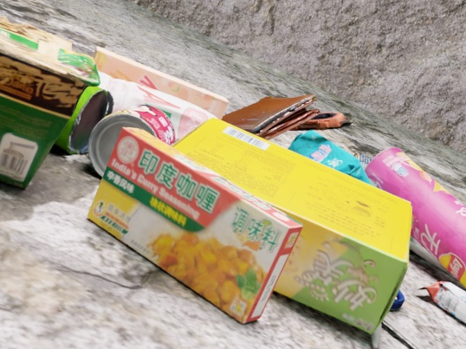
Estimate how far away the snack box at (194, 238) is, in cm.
57.5
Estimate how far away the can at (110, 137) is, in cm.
74.6
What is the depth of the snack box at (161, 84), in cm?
88.6
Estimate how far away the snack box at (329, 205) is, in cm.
67.7
